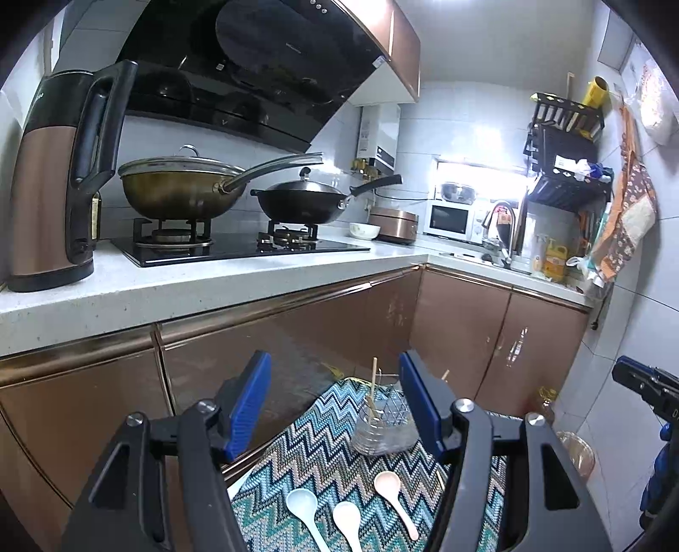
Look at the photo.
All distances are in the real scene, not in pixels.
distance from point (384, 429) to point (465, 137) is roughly 1.9 metres
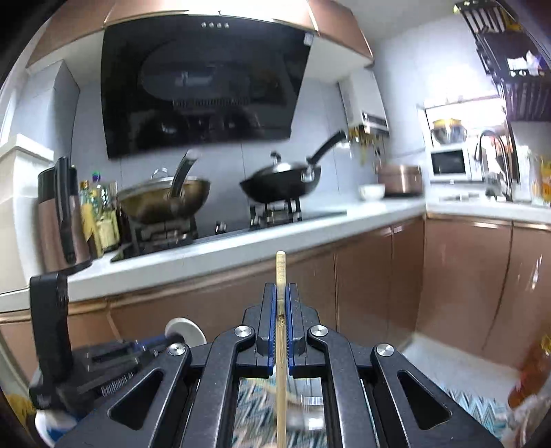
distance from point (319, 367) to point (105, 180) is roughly 1.1 metres
